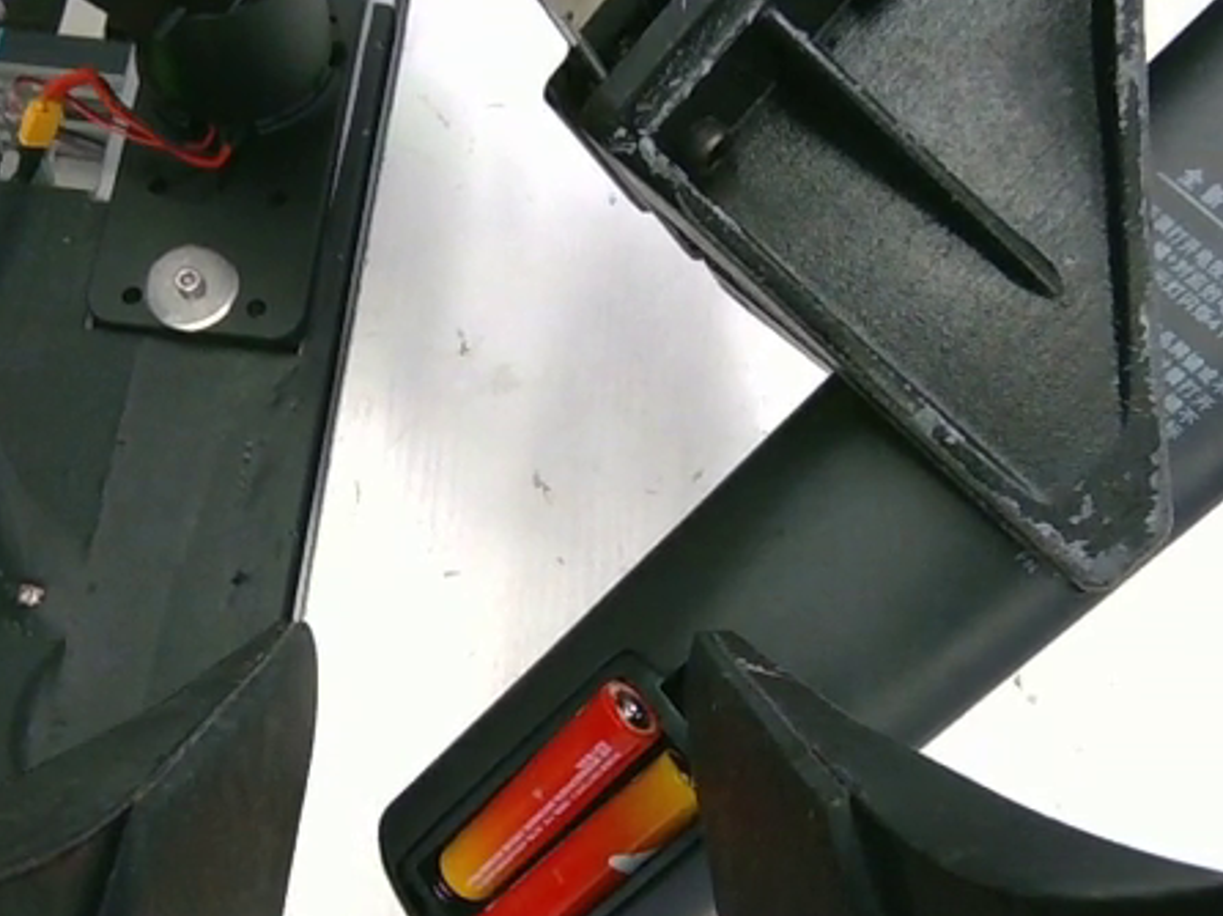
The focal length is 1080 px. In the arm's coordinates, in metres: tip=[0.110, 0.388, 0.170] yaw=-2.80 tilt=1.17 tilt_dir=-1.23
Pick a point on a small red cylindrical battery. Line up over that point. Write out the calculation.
Small red cylindrical battery: pixel (615, 730)
Spot straight below the gripper: (499, 671)
Gap right in the image: about 0.016 m
Gap up in the image: about -0.010 m
Image right, in the arm's axes = (cos(yaw), sin(yaw)) = (cos(-2.80), sin(-2.80)) = (-0.942, -0.335)
Image up, in the arm's axes = (-sin(yaw), cos(yaw)) = (0.335, -0.942)
Move = gap right * image right + gap up * image up = 0.016 * (-0.942, -0.335) + (-0.010) * (0.335, -0.942) = (-0.018, 0.004) m
Target = tip + move = (0.110, 0.388) + (-0.018, 0.004) = (0.092, 0.392) m
Length of the move = sqrt((-0.018)^2 + 0.004^2) = 0.018 m
Lined up already (within 0.02 m)? 0.018 < 0.02, so yes
